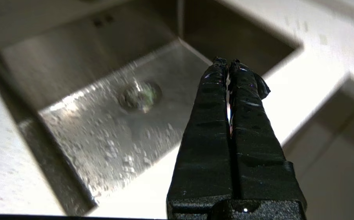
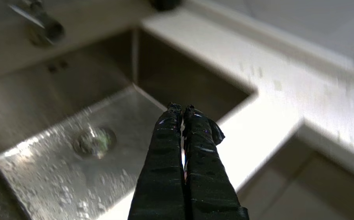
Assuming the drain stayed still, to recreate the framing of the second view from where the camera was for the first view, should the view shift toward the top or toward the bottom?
toward the top
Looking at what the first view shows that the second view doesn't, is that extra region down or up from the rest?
down
